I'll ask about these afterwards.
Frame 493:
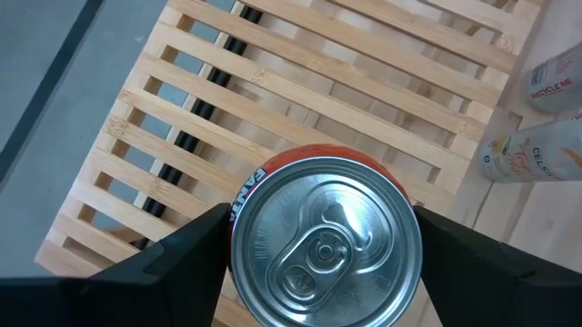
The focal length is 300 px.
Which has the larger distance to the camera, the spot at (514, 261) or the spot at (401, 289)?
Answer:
the spot at (401, 289)
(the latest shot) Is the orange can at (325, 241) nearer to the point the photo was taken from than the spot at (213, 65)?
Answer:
yes
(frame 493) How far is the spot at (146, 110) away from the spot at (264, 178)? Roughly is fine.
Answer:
17 cm
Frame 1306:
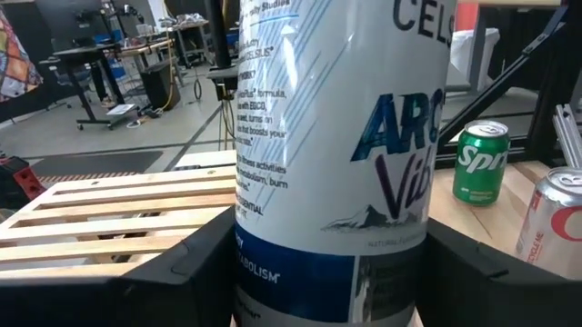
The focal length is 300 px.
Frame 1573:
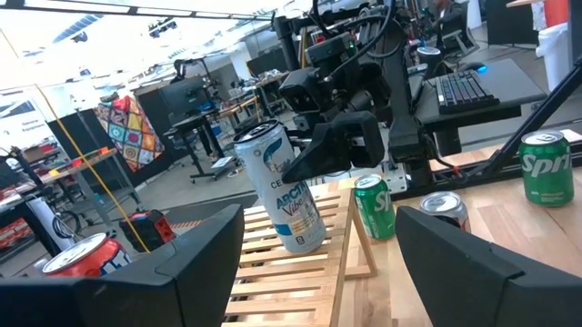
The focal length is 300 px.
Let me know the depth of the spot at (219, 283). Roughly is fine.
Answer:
8 cm
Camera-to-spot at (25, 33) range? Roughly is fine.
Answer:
399 cm
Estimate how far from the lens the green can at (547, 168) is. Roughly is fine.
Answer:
48 cm
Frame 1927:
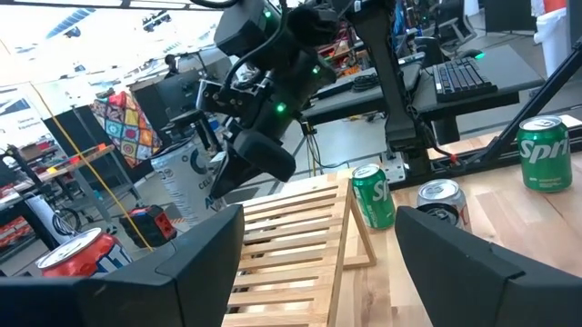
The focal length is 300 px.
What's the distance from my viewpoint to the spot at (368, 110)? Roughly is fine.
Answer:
104 cm
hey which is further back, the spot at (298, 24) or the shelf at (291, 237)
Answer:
the shelf at (291, 237)
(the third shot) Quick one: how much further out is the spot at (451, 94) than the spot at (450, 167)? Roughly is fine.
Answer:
31 cm
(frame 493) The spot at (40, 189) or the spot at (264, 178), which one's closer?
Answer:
the spot at (264, 178)
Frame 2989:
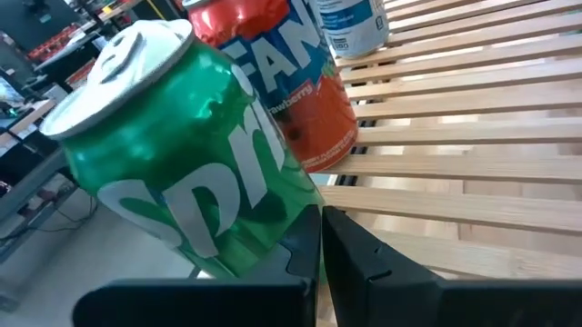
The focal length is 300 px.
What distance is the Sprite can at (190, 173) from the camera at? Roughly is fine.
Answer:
9 cm
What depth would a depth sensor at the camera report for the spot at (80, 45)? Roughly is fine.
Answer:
257 cm
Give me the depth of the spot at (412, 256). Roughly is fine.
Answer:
14 cm
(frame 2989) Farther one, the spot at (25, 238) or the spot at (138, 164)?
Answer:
the spot at (25, 238)
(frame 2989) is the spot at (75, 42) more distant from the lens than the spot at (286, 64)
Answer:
yes
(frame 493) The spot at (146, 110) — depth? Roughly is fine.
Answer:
22 cm
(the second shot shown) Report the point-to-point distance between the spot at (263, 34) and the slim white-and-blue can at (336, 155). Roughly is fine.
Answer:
3 cm
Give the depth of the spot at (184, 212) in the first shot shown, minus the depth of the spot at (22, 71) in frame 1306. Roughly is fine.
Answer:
-405 cm
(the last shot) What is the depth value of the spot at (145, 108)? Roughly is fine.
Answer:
8 cm
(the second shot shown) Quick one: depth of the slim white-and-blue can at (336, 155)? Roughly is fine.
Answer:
6 cm
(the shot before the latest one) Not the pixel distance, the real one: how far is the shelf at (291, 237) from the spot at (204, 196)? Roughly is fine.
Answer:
13 cm
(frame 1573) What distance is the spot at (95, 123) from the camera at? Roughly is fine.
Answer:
480 cm
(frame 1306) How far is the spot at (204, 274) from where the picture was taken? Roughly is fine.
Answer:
7 cm
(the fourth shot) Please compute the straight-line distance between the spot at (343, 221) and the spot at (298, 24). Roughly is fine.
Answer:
24 cm
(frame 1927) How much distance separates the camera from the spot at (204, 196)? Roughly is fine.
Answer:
38 cm
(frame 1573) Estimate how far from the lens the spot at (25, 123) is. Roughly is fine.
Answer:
426 cm
